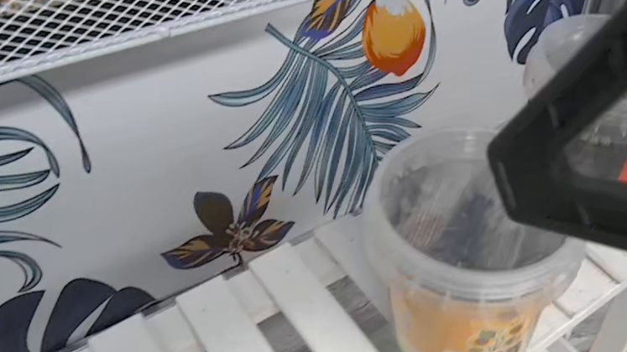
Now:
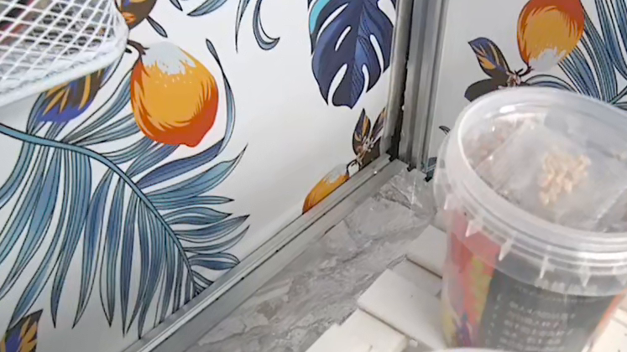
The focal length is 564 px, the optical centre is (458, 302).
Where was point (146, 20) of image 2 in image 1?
out of view
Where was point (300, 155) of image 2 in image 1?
[481, 101]
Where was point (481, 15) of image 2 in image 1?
out of view
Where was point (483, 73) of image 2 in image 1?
out of view
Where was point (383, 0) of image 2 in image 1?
out of view
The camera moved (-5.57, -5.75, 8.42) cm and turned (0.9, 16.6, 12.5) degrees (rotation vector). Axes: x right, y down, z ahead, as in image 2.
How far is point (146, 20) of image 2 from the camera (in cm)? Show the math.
Same point in image 1: out of view, so can't triangulate
Estimated depth ≈ 38.6 cm
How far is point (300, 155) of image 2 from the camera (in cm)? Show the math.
Same point in image 1: (481, 101)
Lens distortion: small, but non-square pixels can throw off triangulation
Estimated depth ≈ 60.6 cm
